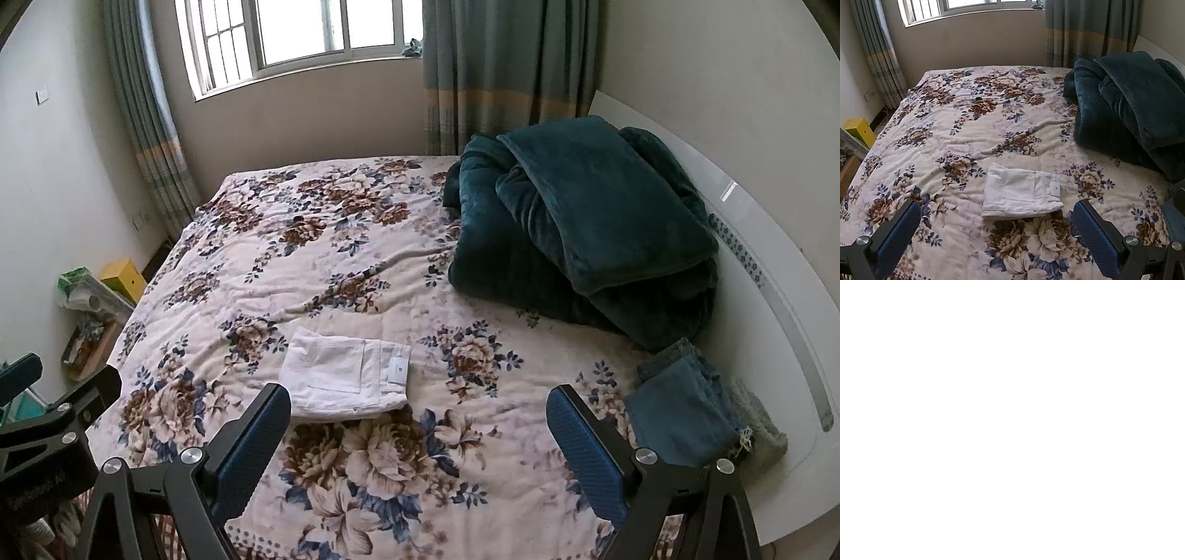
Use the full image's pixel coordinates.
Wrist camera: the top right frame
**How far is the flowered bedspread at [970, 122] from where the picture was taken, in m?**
around 1.034 m

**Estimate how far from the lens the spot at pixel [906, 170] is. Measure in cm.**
around 79.5 cm

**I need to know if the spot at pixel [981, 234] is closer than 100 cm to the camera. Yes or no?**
yes

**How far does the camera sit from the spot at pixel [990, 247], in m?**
around 0.570 m

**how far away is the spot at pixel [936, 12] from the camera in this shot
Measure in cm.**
around 154.8 cm

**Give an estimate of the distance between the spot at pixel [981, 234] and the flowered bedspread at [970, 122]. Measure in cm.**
around 63.2 cm

